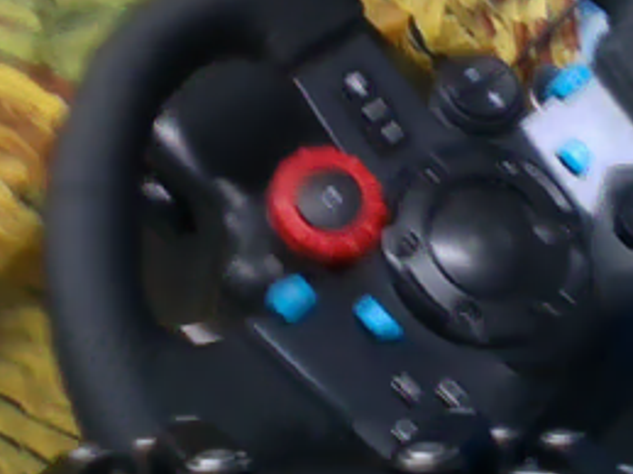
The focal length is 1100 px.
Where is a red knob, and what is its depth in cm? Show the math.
Location: (323, 189)
Endpoints: (270, 184), (382, 226)
Apparent span = sqrt((382 - 270)^2 + (226 - 184)^2) = 120 px
True span ≈ 3.8 cm
Distance = focal length * true span / apparent span = 1100 * 3.8 / 120 = 34.8 cm
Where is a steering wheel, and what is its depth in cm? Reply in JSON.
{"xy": [519, 230], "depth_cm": 36.3}
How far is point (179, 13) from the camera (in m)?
0.354
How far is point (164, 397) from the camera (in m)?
0.301
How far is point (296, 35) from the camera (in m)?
0.371
